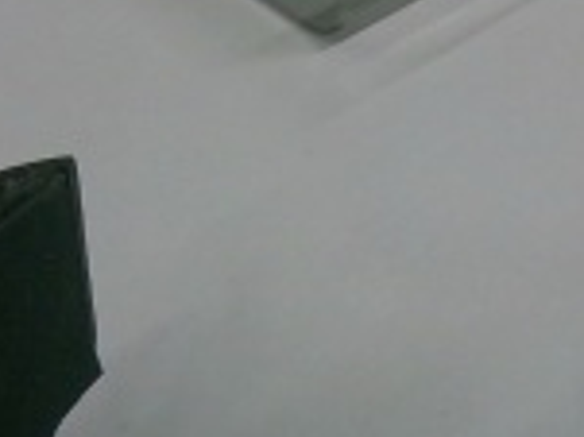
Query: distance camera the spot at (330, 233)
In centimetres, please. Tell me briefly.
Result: The estimated depth of the spot at (330, 233) from the camera is 19.8 cm.
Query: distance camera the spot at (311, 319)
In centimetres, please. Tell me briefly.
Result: The estimated depth of the spot at (311, 319) from the camera is 18.3 cm.
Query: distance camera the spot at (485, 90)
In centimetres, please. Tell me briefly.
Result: The estimated depth of the spot at (485, 90) from the camera is 22.9 cm.
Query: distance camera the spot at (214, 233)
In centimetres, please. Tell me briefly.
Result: The estimated depth of the spot at (214, 233) from the camera is 19.9 cm.
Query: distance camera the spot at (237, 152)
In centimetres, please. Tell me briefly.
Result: The estimated depth of the spot at (237, 152) from the camera is 21.6 cm.
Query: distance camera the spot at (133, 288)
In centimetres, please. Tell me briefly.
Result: The estimated depth of the spot at (133, 288) from the camera is 19.0 cm.
